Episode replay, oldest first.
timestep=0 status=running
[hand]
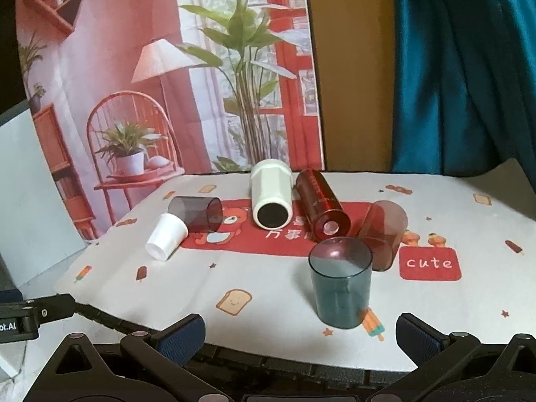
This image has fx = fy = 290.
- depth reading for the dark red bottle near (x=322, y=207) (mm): 459
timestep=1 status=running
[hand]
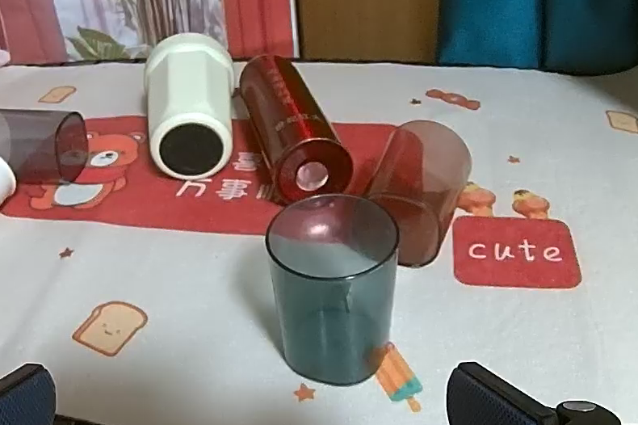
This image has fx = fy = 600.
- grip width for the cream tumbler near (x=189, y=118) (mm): 76
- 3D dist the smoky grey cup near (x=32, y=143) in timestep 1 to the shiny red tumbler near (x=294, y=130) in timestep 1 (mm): 229
